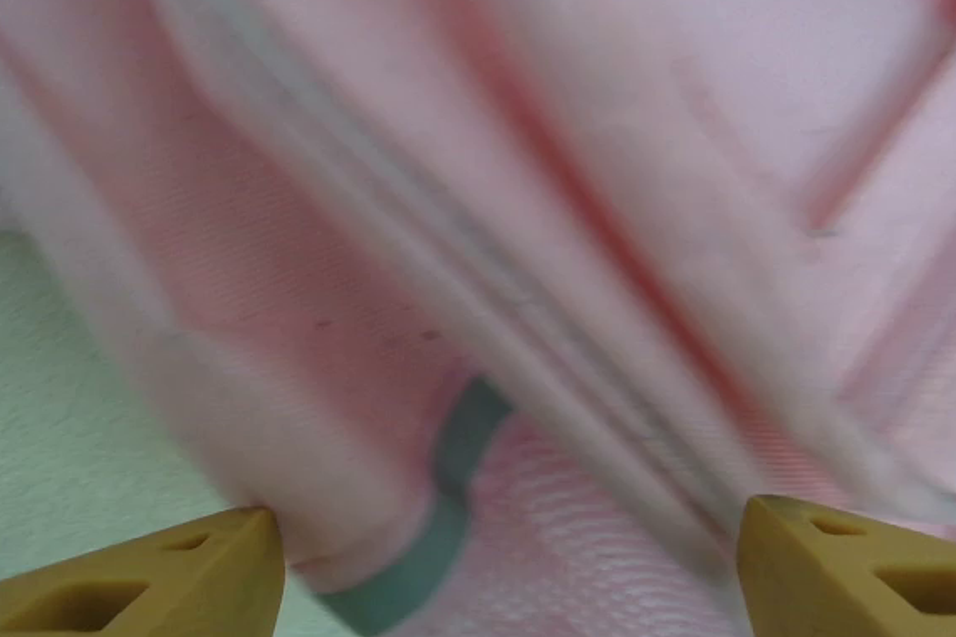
How far away is the pink cloth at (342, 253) from the hand's fingertips?
[1] 1.1 centimetres [2] 0.5 centimetres [3] 2.2 centimetres [4] 4.7 centimetres
Answer:
[4] 4.7 centimetres
